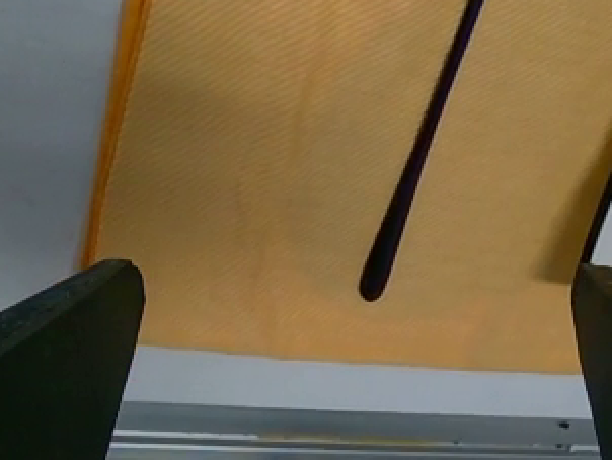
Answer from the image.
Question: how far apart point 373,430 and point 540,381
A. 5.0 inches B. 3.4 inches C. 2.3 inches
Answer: B.

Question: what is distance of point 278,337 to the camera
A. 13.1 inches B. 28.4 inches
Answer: A.

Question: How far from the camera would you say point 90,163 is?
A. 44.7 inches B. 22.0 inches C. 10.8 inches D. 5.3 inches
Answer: C.

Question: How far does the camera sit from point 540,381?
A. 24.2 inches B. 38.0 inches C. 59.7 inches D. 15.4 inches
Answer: D.

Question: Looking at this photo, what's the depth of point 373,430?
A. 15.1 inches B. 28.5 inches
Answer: A.

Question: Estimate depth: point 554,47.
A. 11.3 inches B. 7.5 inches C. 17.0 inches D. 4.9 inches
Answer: A.

